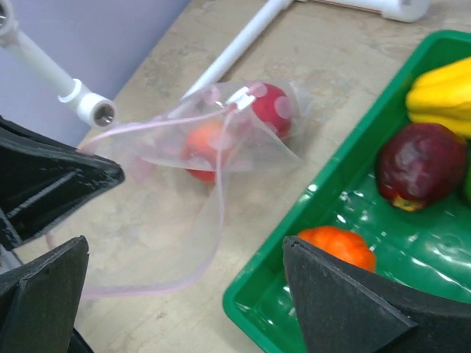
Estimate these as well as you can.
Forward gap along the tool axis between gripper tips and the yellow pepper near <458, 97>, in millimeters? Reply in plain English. Depth-wise, along the approach, the yellow pepper near <458, 97> lies in front of the fingers by 192mm.
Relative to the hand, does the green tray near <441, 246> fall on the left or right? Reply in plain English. In the photo, the green tray near <441, 246> is found to the right of the gripper.
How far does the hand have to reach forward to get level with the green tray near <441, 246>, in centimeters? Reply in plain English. In the pointing direction, the distance still to close between the jaws and the green tray near <441, 246> is 9.8cm.
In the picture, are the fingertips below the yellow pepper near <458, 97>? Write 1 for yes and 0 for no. 1.
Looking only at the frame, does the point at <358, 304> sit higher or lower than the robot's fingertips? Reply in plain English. In the frame, the point at <358, 304> appears lower than the robot's fingertips.
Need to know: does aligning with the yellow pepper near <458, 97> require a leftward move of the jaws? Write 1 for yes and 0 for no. 0
